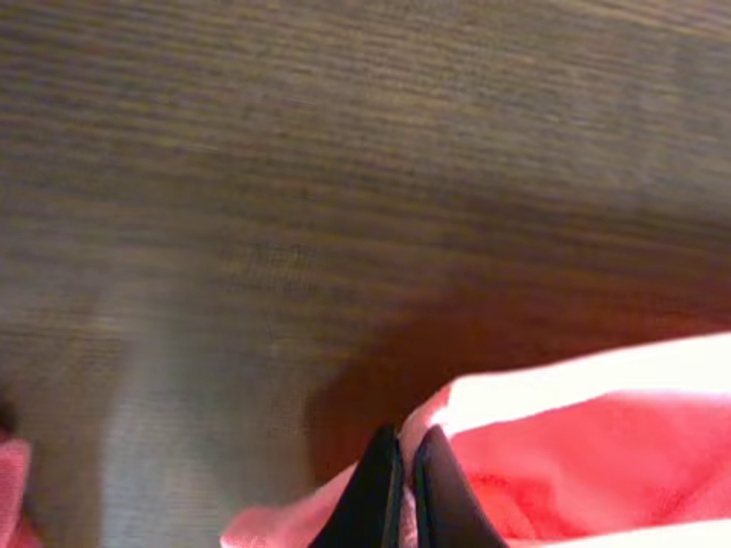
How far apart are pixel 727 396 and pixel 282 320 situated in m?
0.14

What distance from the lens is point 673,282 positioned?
5.57 inches

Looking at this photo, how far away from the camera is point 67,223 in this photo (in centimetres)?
12.5

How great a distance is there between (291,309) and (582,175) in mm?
89

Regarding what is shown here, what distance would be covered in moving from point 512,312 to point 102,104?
0.12 meters

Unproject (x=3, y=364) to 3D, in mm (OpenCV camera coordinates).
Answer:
(-88, 22, 129)

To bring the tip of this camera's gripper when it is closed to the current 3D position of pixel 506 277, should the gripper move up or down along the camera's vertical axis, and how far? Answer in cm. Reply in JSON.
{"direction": "up", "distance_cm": 3.3}

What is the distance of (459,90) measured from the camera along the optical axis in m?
0.13

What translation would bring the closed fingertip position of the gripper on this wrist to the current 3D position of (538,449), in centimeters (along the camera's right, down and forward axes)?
(4.1, 1.6, 4.2)

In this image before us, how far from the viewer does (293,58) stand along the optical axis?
0.12m

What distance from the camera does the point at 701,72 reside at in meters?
0.13

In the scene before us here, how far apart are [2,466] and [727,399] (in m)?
0.19

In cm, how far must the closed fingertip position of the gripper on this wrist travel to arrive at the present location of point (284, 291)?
5.6

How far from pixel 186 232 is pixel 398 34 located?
73mm

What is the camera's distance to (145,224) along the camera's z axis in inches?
5.00

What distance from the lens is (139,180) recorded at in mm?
125

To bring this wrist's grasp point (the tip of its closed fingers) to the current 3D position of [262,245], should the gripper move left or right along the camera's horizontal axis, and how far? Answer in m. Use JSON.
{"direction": "left", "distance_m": 0.034}

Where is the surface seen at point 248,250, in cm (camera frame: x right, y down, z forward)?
(-2.9, -0.6, 13.0)

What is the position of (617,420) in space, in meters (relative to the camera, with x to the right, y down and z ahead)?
(0.075, 0.044, 0.139)

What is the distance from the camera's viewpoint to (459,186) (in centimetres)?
13.2

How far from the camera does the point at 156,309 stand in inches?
5.11

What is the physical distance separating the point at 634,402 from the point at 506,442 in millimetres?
41
